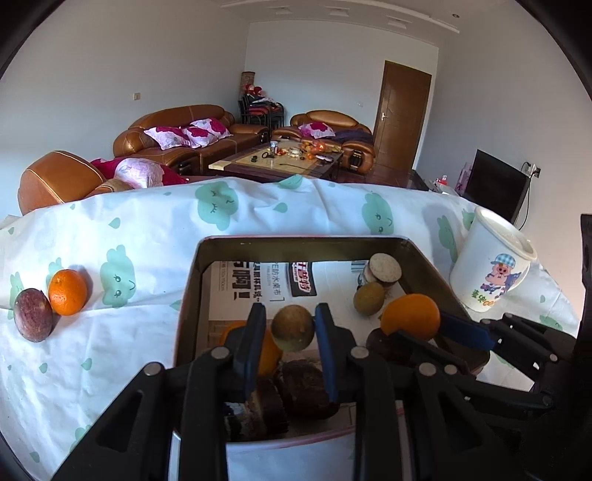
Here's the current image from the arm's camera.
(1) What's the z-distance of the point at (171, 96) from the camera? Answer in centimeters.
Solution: Looks like 216.9 cm.
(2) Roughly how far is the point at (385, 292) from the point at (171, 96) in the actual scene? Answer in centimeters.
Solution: It's about 333.9 cm.
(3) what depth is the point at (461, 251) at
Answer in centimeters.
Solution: 21.7 cm from the camera.
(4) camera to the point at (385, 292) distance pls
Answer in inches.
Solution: About 7.7 in from the camera.
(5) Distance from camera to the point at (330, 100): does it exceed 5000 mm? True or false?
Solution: false
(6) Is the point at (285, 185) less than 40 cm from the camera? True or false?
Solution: true
